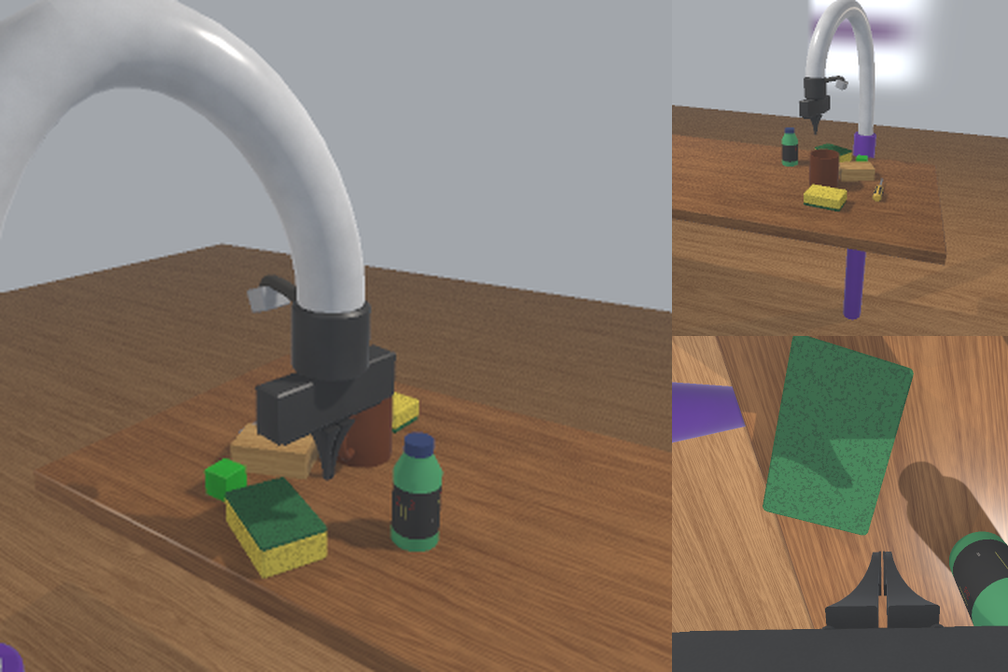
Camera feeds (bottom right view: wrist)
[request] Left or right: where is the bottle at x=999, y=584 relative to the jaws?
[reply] Right
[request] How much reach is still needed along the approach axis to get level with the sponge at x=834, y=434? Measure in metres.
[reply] 0.047m
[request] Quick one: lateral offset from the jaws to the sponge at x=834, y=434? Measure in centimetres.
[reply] 2.8cm to the left
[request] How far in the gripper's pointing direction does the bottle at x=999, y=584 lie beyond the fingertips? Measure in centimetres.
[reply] 1.1cm
